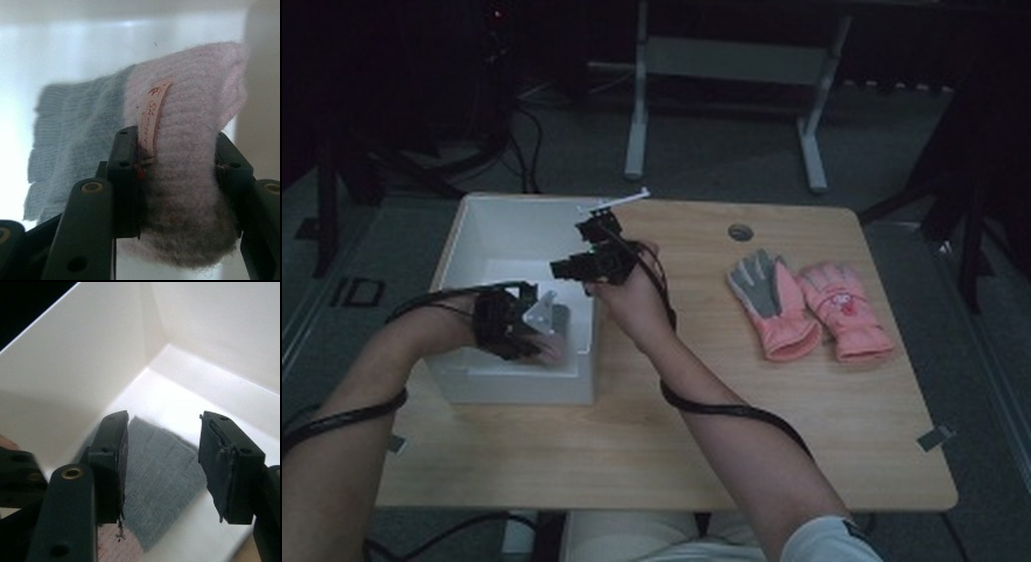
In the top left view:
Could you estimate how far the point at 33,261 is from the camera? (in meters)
About 0.062 m

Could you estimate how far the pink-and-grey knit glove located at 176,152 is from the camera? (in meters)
About 0.087 m

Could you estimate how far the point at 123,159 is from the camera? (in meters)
About 0.082 m

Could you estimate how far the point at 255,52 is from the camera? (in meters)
About 0.154 m

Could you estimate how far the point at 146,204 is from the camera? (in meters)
About 0.089 m

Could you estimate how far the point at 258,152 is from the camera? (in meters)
About 0.156 m

